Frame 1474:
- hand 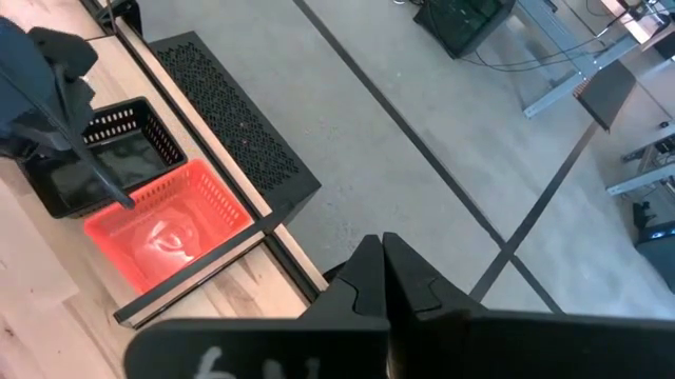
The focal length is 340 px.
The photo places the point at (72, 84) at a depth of 1 ft.
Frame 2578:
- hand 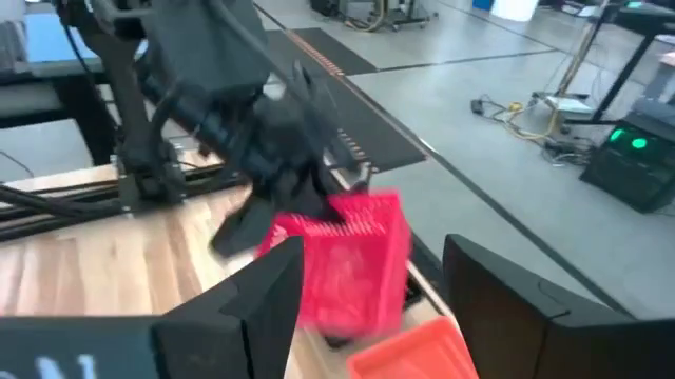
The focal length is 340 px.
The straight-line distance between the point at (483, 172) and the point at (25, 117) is 8 ft.
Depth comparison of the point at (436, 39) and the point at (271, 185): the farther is the point at (436, 39).
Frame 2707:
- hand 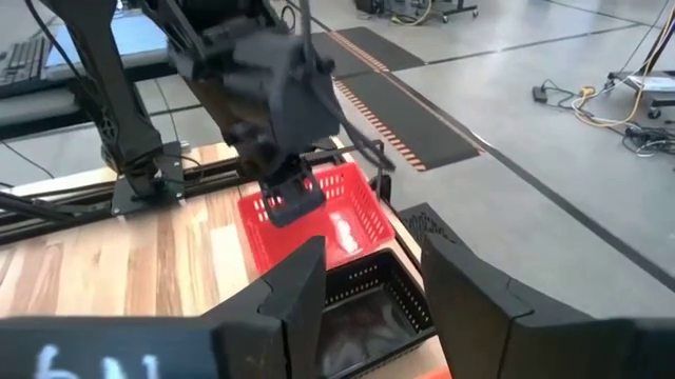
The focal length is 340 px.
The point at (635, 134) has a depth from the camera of 8 ft.
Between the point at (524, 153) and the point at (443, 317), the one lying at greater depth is the point at (524, 153).
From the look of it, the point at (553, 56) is 12 ft from the camera.
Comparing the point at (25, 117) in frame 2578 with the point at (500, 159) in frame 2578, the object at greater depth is the point at (500, 159) in frame 2578.
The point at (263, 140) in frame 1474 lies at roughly 3 ft from the camera.
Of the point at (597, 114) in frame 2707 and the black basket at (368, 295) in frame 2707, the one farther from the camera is the point at (597, 114) in frame 2707.
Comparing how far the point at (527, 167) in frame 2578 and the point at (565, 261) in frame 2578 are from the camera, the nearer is the point at (565, 261) in frame 2578.
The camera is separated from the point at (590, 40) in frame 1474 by 7 ft.
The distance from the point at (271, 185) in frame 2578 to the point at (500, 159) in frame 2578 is 9 ft.
